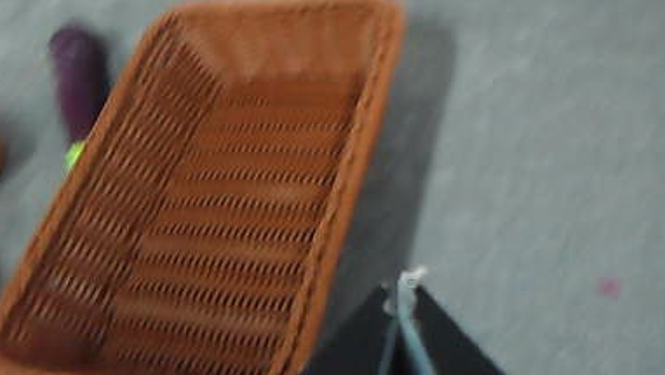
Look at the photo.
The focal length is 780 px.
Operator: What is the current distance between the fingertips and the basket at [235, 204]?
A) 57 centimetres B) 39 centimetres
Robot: B
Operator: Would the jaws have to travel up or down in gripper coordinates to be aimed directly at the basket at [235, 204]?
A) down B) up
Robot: A
